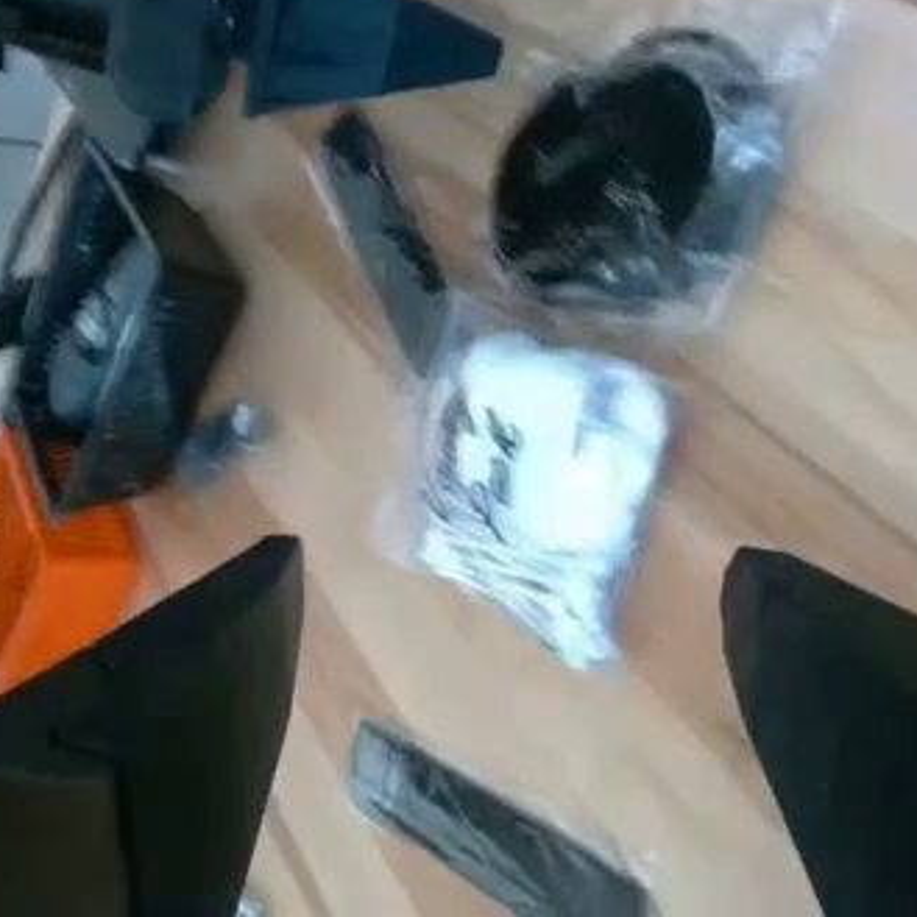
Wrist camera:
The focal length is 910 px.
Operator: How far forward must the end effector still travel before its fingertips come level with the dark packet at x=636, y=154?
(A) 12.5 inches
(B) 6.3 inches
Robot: B
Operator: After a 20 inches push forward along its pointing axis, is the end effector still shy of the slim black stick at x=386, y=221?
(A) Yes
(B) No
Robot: B
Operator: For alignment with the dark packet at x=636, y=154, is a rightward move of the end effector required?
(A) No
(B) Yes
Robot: B
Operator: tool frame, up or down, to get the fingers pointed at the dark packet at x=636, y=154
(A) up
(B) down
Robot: A
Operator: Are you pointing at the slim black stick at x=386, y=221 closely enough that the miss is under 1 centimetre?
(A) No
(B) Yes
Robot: A
